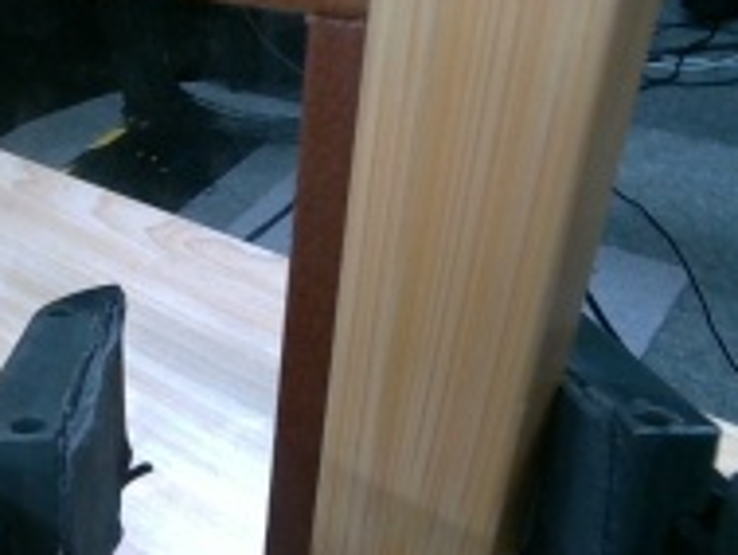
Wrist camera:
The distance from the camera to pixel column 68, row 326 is 3.4 inches.
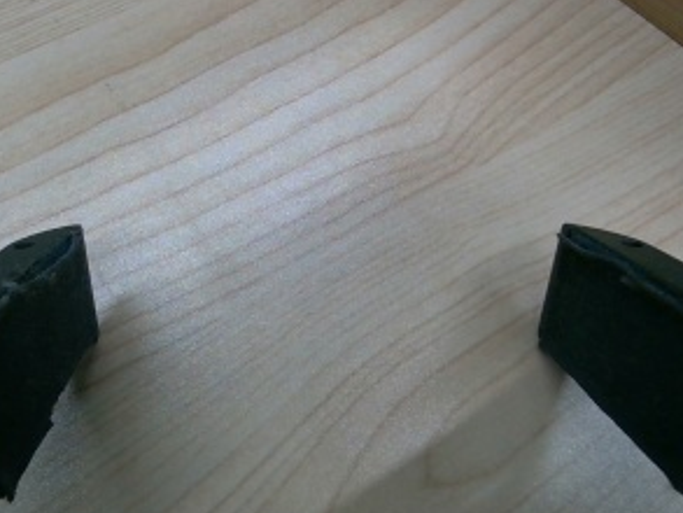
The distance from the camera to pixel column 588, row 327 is 3.2 inches.
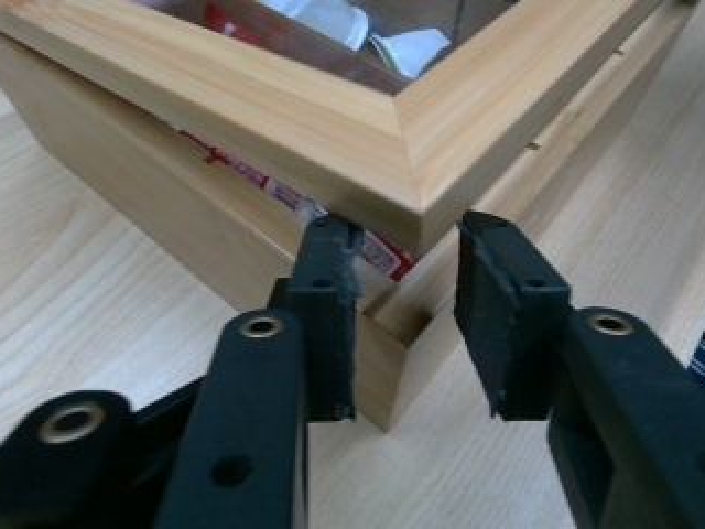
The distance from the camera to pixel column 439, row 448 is 6.6 inches.
